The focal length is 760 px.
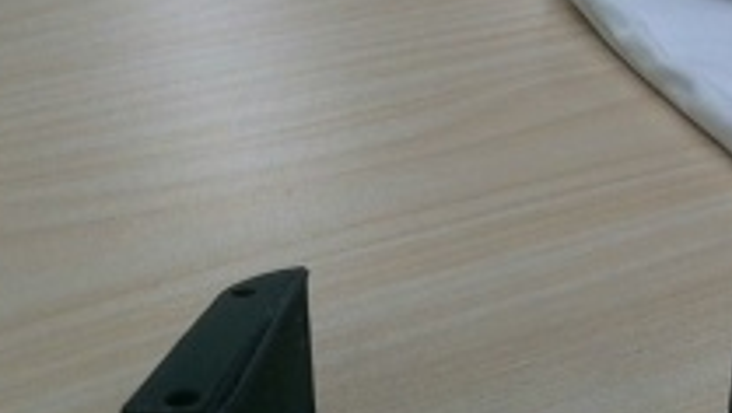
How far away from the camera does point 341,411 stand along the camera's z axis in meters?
0.140

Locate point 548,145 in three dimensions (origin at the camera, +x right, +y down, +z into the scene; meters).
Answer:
(0.048, -0.016, 0.196)

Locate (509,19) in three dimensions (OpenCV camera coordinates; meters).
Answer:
(0.047, -0.060, 0.247)

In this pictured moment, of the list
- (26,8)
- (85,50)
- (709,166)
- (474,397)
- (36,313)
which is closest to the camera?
(474,397)

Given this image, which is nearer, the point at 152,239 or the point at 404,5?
the point at 152,239

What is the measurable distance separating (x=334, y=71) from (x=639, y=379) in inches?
5.10

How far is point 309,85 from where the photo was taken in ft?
0.732

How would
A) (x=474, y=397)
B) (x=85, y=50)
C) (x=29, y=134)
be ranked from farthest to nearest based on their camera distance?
(x=85, y=50), (x=29, y=134), (x=474, y=397)

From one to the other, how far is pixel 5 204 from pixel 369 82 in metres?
0.098

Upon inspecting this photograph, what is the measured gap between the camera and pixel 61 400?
0.481 feet

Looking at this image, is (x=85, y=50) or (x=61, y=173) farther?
(x=85, y=50)

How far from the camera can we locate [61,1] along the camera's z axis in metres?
0.268

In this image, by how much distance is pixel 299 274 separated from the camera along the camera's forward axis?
0.332 feet

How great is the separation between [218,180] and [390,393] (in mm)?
77

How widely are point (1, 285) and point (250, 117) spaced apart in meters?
0.074

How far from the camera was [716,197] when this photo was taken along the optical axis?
17.7 centimetres

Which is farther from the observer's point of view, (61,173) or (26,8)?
(26,8)

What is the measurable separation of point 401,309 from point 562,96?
0.297 ft

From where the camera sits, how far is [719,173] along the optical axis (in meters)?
0.184

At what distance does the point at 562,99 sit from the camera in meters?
0.211

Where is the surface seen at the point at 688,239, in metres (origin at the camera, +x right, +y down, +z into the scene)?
(0.074, 0.007, 0.167)

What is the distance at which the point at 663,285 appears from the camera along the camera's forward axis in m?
0.157

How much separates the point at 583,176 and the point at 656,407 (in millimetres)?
68
